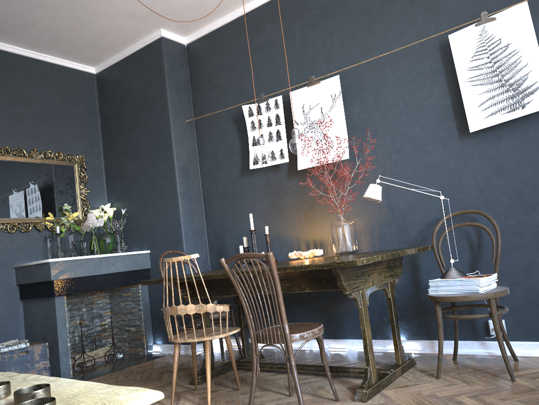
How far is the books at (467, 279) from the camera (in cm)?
271.2
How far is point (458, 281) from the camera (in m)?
2.703
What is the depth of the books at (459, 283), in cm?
270.9
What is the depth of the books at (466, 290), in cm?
270.8
